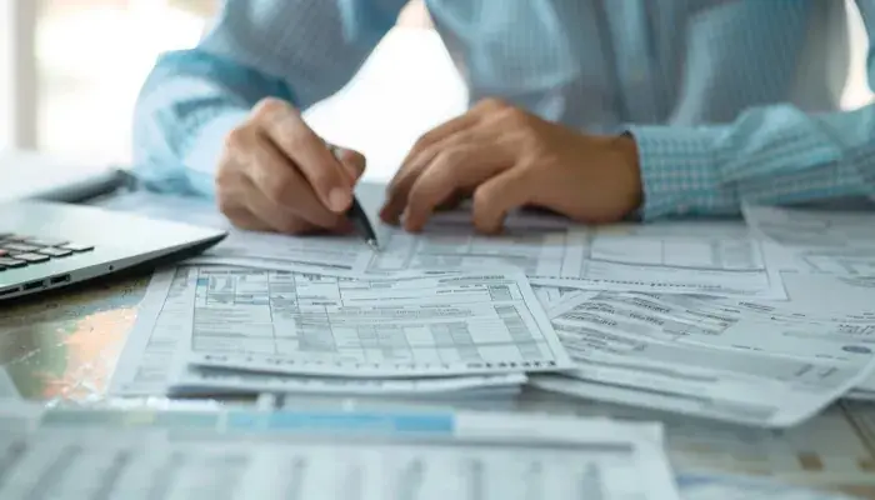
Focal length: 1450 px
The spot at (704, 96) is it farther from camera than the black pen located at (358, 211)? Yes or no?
yes
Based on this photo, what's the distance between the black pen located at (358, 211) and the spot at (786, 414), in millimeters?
around 384 millimeters
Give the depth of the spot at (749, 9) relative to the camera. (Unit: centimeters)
around 120.0 centimeters
